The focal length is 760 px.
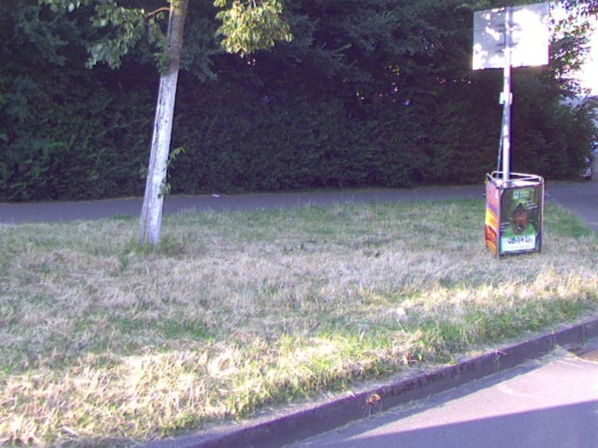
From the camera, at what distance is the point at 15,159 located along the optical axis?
52.8 feet

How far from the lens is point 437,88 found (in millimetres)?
24854

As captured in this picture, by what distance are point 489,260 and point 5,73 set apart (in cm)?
1157

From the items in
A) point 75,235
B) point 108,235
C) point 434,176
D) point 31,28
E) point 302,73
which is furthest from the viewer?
point 434,176

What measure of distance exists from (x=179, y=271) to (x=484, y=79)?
24152 millimetres

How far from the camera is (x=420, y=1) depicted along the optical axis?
23.3m

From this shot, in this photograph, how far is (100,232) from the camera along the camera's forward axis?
413 inches

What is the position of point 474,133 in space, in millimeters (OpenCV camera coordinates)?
(6466, -3268, 29182)

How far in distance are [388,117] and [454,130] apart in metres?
3.64

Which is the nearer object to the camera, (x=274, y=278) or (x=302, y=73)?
(x=274, y=278)

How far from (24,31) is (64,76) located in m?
1.80

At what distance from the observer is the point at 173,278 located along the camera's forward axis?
24.5 feet

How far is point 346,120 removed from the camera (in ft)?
79.3

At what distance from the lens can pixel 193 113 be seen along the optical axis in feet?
65.8

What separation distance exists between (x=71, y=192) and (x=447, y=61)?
14161mm

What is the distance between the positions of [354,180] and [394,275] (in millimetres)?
17986

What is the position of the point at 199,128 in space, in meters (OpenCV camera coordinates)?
(-2.66, -2.44, 19.92)

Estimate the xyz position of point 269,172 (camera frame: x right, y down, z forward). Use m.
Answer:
(-0.86, -1.41, 21.73)

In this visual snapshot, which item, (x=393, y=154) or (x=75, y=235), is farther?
(x=393, y=154)

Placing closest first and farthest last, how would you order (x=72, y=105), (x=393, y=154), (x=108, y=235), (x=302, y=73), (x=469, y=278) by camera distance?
(x=469, y=278), (x=108, y=235), (x=72, y=105), (x=302, y=73), (x=393, y=154)

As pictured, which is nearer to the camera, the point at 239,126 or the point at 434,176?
the point at 239,126

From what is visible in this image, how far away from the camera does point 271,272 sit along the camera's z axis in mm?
7932

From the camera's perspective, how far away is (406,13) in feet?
73.5
